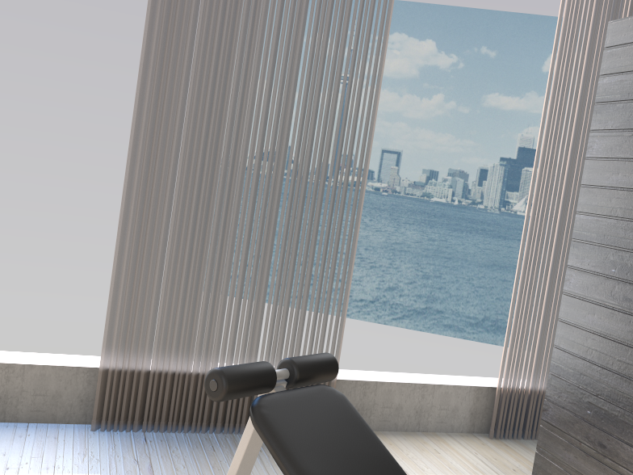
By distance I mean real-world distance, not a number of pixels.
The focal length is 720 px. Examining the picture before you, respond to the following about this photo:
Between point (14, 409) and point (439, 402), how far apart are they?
6.78 feet

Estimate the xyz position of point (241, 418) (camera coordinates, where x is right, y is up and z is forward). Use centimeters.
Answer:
(-36, -86, 342)

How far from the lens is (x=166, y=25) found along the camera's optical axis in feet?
10.2

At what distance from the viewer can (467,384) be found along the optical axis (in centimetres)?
387

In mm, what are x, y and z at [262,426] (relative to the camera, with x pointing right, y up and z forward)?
(-128, -444, 1694)

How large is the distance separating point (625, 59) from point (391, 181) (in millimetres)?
29615

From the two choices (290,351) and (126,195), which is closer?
(126,195)

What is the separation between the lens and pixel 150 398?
3.26m

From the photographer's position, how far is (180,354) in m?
3.26

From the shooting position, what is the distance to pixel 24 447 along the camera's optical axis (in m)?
2.93

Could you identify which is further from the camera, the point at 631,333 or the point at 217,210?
the point at 217,210

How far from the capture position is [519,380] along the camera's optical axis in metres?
3.84

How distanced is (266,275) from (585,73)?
2.00 meters

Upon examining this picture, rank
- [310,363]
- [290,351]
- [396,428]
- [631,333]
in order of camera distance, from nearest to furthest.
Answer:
[310,363], [631,333], [290,351], [396,428]

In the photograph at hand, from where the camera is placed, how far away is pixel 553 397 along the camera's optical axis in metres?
3.29

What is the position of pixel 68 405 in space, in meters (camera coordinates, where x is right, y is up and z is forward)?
(-1.10, -0.74, 3.22)

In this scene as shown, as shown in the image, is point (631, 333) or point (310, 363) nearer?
point (310, 363)

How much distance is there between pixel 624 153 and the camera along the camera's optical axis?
3017 mm

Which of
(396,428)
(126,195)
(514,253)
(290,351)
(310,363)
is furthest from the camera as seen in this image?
(514,253)

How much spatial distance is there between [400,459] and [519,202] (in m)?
29.5

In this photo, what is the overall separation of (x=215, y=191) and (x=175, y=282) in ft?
1.46

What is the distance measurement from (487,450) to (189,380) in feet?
5.09

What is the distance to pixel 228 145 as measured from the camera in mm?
3233
